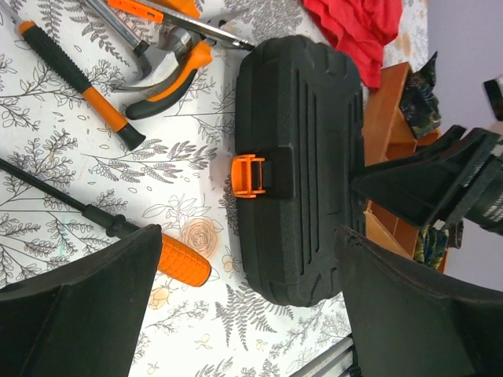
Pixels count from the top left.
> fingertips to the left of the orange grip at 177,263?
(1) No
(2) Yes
1
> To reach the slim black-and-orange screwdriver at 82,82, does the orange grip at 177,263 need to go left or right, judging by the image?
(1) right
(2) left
2
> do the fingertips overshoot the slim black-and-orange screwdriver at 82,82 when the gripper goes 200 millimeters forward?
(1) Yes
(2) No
1
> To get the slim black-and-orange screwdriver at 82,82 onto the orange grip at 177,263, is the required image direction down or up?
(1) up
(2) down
2
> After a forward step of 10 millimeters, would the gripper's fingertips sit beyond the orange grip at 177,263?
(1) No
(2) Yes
1
